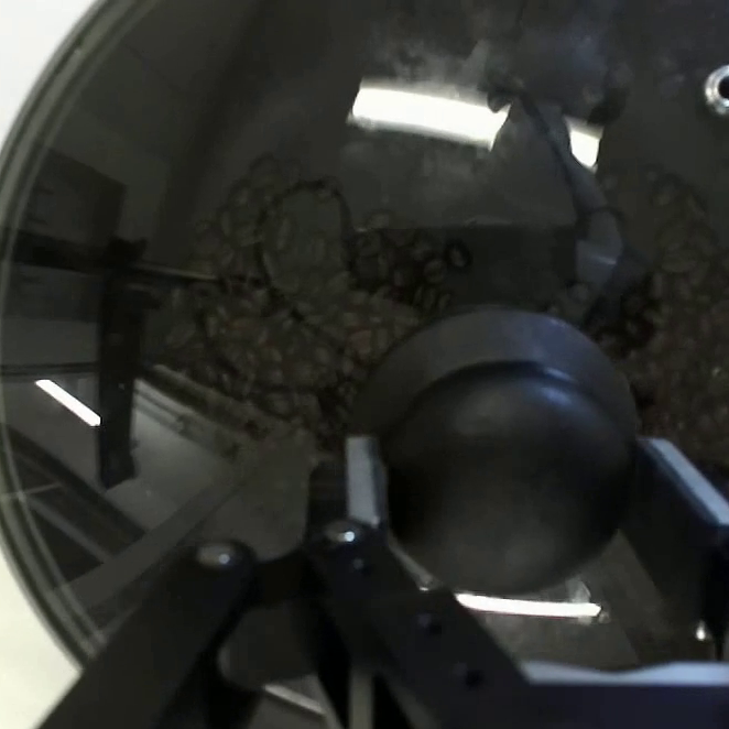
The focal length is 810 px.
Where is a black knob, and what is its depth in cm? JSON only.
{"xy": [513, 472], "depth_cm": 15.4}
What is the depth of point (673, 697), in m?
0.094
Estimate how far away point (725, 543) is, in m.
0.126
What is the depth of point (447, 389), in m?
0.156
